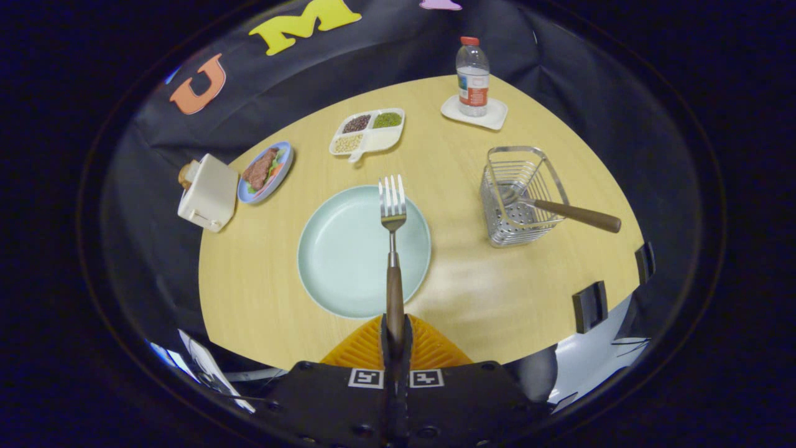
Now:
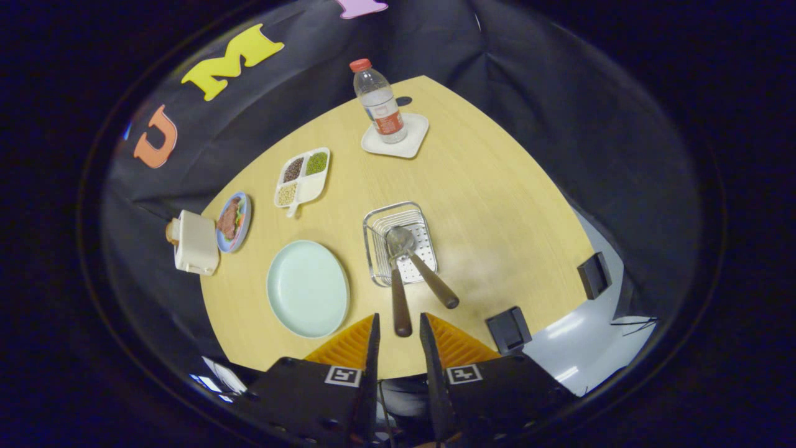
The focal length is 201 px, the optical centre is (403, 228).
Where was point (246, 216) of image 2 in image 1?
[285, 165]
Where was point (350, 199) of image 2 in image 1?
[430, 155]
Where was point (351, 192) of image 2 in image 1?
[431, 149]
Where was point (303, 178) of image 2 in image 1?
[371, 130]
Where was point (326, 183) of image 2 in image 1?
[400, 137]
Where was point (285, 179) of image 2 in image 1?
[345, 131]
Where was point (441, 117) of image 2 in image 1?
[515, 105]
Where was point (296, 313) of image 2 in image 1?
[331, 280]
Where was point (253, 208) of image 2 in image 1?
[295, 158]
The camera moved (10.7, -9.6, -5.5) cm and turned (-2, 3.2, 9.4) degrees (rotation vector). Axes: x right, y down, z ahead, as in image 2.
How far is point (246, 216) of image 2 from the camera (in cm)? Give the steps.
Match in image 1: (285, 165)
Lens distortion: too large to triangulate
Depth by eye ≈ 41.2 cm
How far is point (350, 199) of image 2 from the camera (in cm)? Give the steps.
Match in image 1: (430, 155)
Lens distortion: too large to triangulate
Depth by eye ≈ 37.7 cm
